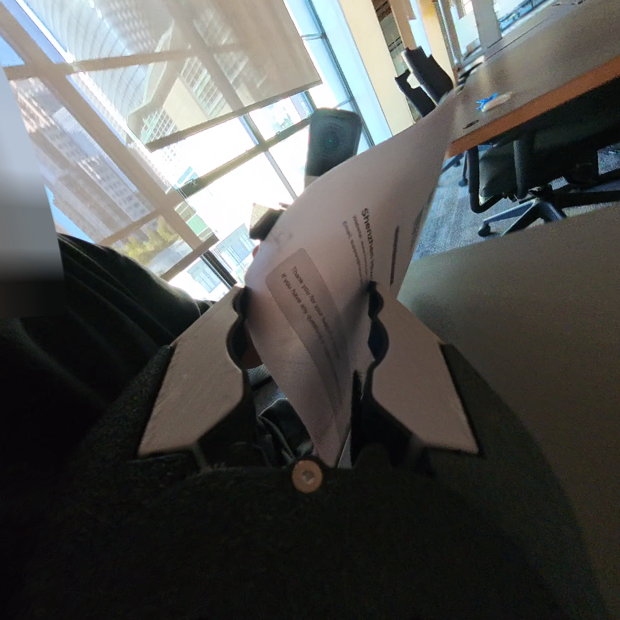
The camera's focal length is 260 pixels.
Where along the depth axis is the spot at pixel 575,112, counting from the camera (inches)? About 19.7 in.
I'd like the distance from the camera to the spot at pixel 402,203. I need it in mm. About 123 mm.
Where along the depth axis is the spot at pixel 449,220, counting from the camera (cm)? About 193.8 cm.
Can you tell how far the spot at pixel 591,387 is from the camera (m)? About 0.170 m.
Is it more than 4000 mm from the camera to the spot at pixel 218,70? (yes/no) No.
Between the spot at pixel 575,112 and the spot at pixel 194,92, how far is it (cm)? About 209.4 cm.
